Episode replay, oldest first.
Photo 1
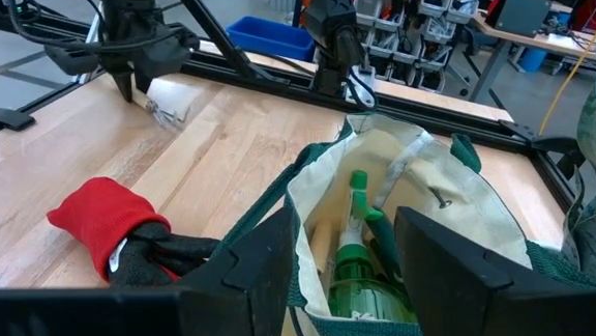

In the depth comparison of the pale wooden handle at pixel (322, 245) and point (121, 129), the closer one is the pale wooden handle at pixel (322, 245).
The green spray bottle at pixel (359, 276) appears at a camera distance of 25.4 cm.
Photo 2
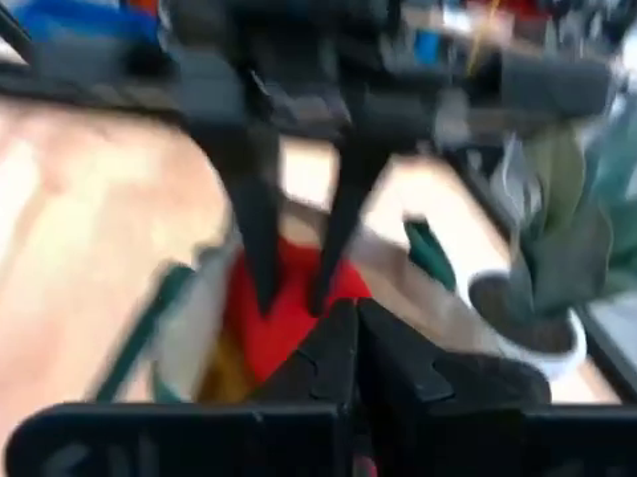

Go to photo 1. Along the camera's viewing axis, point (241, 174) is 41.3 cm out.
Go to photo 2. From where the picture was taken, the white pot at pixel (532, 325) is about 30.8 cm away.
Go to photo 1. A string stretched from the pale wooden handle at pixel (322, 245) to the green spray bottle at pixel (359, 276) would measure 4.6 cm.
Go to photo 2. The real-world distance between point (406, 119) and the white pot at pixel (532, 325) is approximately 23.2 cm.
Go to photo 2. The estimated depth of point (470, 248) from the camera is 50.1 cm.
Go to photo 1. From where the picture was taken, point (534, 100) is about 306.6 cm away.
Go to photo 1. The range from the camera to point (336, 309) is 22.9 cm.
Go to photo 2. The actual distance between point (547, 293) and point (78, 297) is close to 32.1 cm.
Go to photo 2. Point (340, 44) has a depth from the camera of 13.8 cm.
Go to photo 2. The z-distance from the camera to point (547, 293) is 27.5 cm.
